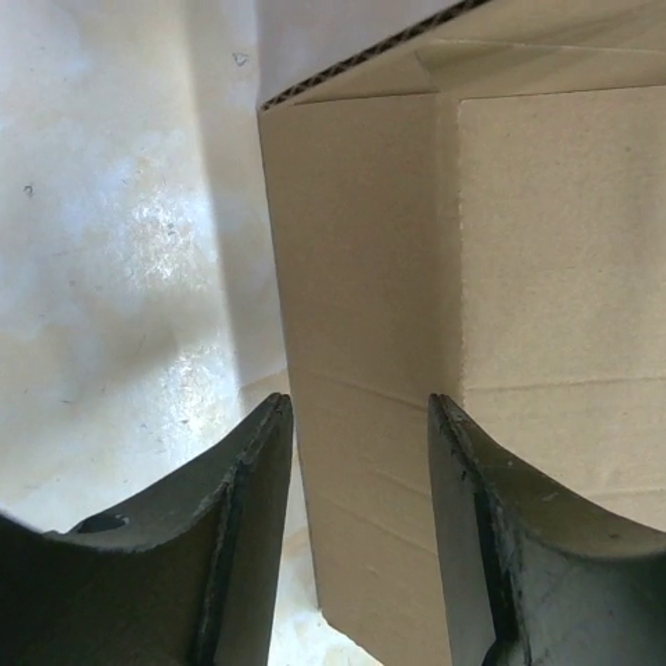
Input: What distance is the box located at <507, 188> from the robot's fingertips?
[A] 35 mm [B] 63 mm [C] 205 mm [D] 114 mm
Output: B
